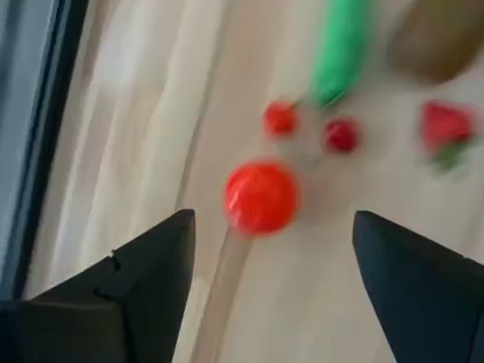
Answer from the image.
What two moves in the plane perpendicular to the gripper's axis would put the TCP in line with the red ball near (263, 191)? Go 0.004 meters right and 0.049 meters down.
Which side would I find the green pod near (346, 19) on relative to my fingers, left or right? That's right.
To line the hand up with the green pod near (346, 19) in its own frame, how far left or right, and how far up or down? You'd move 0.057 meters right and 0.060 meters up.
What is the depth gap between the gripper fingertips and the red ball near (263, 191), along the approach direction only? Still 0.131 meters.
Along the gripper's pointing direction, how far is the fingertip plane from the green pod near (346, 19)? Close to 0.161 meters.
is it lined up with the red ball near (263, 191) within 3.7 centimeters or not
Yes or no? no
